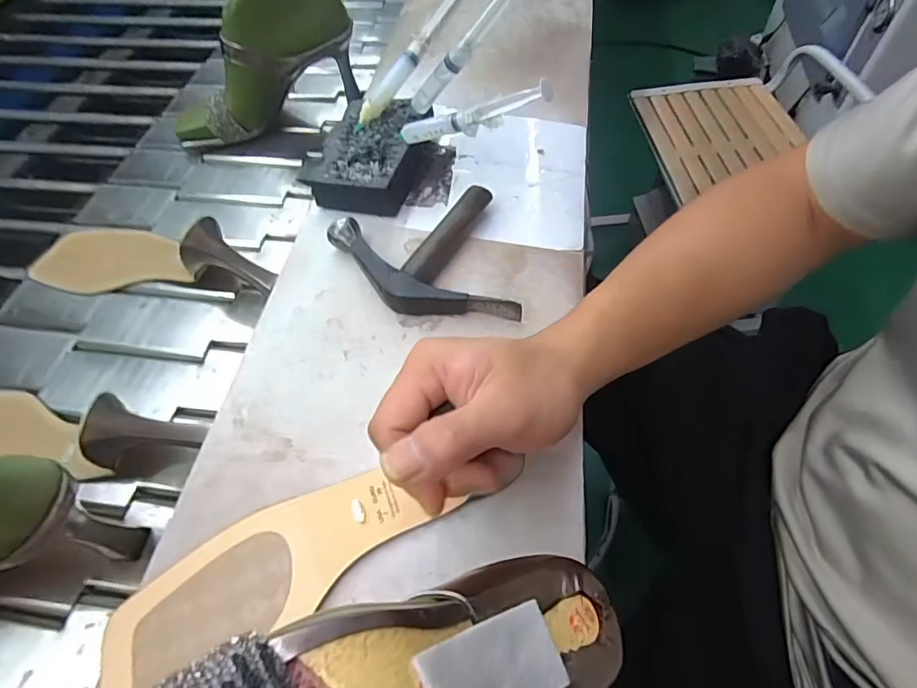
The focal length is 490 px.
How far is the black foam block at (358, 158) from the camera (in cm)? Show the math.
Edges: (304, 162), (425, 162)
Real size: about 11.4 cm
Size in pixels = 425 - 304 = 121 px
Depth = focal length * real size / size in pixels = 490 * 11.4 / 121 = 46.2 cm
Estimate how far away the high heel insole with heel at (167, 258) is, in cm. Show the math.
Edges: (29, 272), (275, 274)
Real size: about 23.7 cm
Size in pixels = sqrt((275 - 29)^2 + (274 - 272)^2) = 246 px
Depth = focal length * real size / size in pixels = 490 * 23.7 / 246 = 47.2 cm
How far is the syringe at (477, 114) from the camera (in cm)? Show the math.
Edges: (402, 140), (551, 92)
Real size: about 12.6 cm
Size in pixels = sqrt((551 - 402)^2 + (140 - 92)^2) = 157 px
Depth = focal length * real size / size in pixels = 490 * 12.6 / 157 = 39.3 cm
